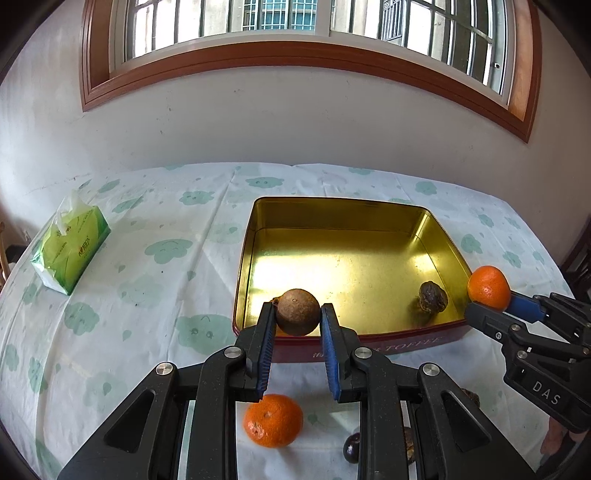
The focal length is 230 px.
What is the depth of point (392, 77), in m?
0.399
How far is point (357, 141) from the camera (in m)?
0.531
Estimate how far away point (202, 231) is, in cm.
28.9
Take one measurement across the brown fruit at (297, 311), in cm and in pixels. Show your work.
True size ≈ 2.5 cm
Opposite edges: (294, 289), (301, 336)
Size in pixels = √((301 − 294)² + (336 − 289)²) = 48 px
